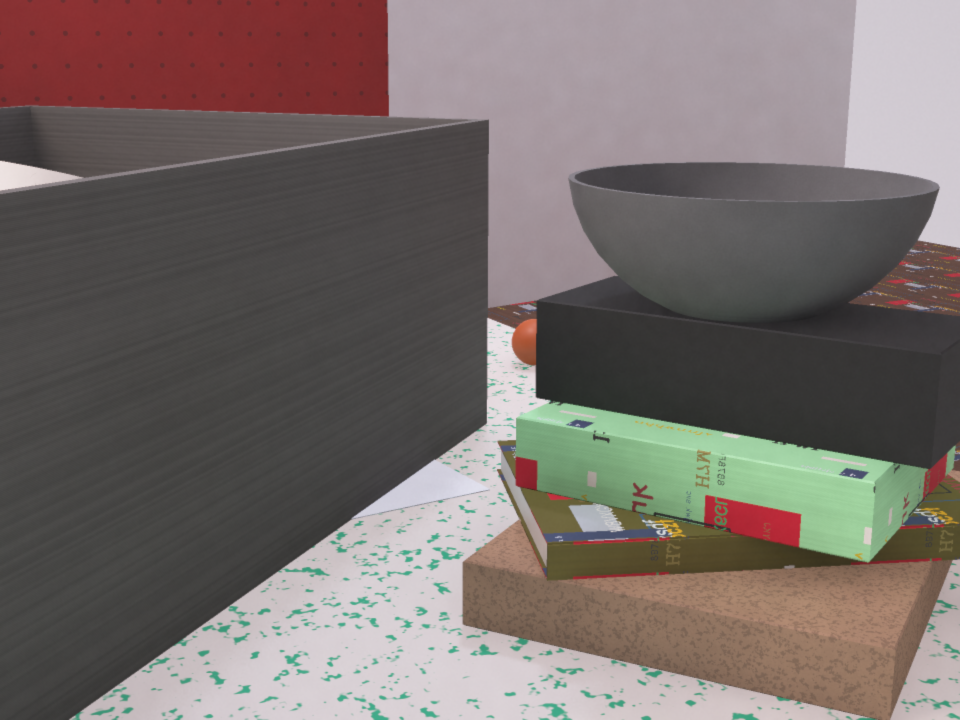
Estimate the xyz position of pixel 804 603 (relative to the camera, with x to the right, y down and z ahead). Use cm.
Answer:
(14.3, 10.8, 57.6)

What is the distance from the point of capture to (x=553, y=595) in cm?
60.3

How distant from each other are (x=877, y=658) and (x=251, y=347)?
32.5 centimetres

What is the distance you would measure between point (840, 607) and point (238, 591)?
293 millimetres

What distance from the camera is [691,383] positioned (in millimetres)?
639

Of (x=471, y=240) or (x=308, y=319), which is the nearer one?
(x=308, y=319)

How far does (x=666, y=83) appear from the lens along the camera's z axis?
4924 mm

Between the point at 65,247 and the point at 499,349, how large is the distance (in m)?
0.69

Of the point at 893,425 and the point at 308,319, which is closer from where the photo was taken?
the point at 893,425

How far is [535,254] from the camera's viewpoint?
4.67 meters

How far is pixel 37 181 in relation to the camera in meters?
0.65

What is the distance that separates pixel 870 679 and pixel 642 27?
4.48 metres

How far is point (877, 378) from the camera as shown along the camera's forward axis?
0.59m

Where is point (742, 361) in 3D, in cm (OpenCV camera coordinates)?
(12.5, 0.1, 62.1)

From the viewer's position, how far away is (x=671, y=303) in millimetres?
627

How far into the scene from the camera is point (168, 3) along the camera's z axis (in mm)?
1357

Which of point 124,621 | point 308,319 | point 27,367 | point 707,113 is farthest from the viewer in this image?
point 707,113

